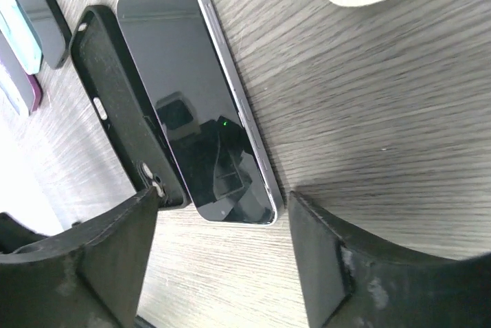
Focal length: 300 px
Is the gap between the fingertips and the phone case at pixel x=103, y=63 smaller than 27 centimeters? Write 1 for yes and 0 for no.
1
